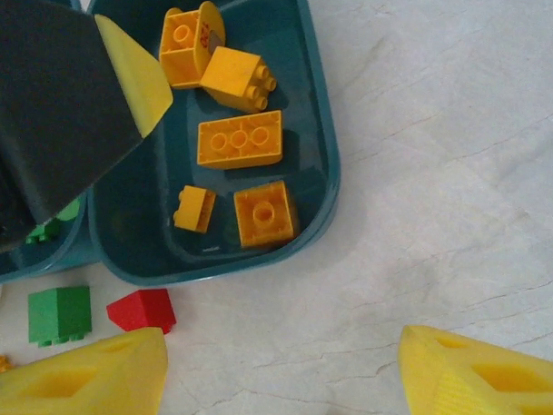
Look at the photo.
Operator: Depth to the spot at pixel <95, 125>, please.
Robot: It's roughly 9.8 cm from the lens.
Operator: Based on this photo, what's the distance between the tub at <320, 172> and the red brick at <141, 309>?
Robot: About 15.6 cm apart.
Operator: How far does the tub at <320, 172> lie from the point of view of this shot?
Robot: I'd estimate 24.9 cm.
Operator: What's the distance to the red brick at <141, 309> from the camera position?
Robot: The red brick at <141, 309> sits about 24.4 cm away.
